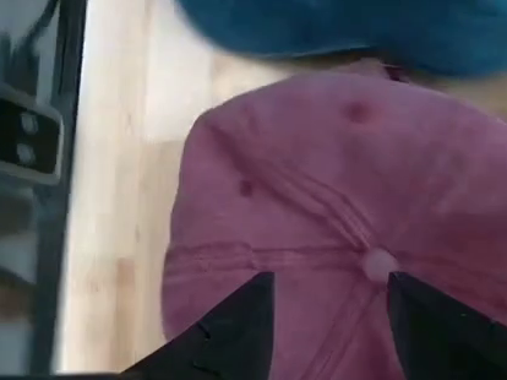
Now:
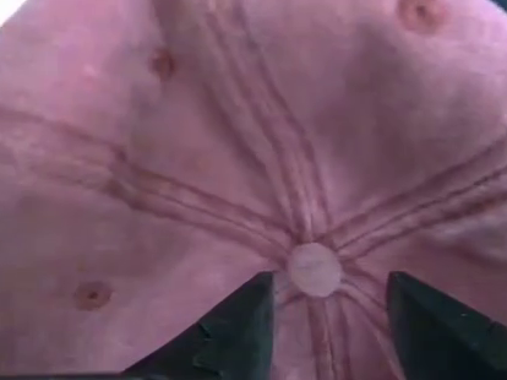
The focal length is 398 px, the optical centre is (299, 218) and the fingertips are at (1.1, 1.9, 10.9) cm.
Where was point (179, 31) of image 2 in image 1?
[248, 168]
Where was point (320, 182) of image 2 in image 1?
[360, 214]
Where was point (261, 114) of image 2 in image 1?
[309, 192]
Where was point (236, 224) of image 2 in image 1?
[323, 259]
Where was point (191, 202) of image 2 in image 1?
[292, 257]
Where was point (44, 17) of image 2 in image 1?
[190, 197]
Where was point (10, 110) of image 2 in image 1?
[194, 247]
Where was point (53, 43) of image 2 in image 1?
[198, 208]
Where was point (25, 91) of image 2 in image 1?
[195, 235]
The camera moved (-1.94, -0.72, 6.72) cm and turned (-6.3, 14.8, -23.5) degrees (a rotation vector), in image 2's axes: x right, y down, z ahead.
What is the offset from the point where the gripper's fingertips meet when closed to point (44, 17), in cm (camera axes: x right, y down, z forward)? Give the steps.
Match in image 1: (190, 197)
Lens distortion: small
With the camera's turn undone = (190, 197) rotated by (6.3, -14.8, 23.5) degrees = (98, 79)
Shift in y = 79 - 17 = 62 px
Pixels from centre = 79 - 218 = -139 px
Depth = (focal length × move down - pixels from centre × move ahead) / shift = (398 × (-0.72) - (-139) × 6.72) / 62 = (-286.56 - (-934.08)) / 62 = 647.52 / 62 = 10.4 cm
Right of the camera = (x - centre x) × depth / focal length = (44 - 299) × 10.4 / 398 = -6.7 cm
Down from the camera = (y - centre y) × depth / focal length = (17 - 218) × 10.4 / 398 = -5.3 cm
From the fingertips = (right, down, depth) - fingertips = (-6.7, -5.3, 10.4) - (1.1, 1.9, 10.9) = (-7.8, -7.2, -0.5) cm
Would the fingertips close on that exact spot? no
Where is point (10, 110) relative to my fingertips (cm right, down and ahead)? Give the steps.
Match in image 1: (194, 247)
Lens distortion: small
With the camera's turn undone = (194, 247) rotated by (6.3, -14.8, 23.5) degrees = (81, 133)
Shift in x = 81 - 10 = 71 px
Pixels from centre = 81 - 299 = -218 px
Depth = (focal length × move right - pixels from centre × move ahead) / shift = (398 × (-1.94) - (-218) × 6.72) / 71 = (-772.12 - (-1464.96)) / 71 = 692.84 / 71 = 9.8 cm
Right of the camera = (x - centre x) × depth / focal length = (10 - 299) × 9.8 / 398 = -7.1 cm
Down from the camera = (y - centre y) × depth / focal length = (110 - 218) × 9.8 / 398 = -2.7 cm
From the fingertips = (right, down, depth) - fingertips = (-7.1, -2.7, 9.8) - (1.1, 1.9, 10.9) = (-8.2, -4.6, -1.1) cm
Would the fingertips close on that exact spot? no
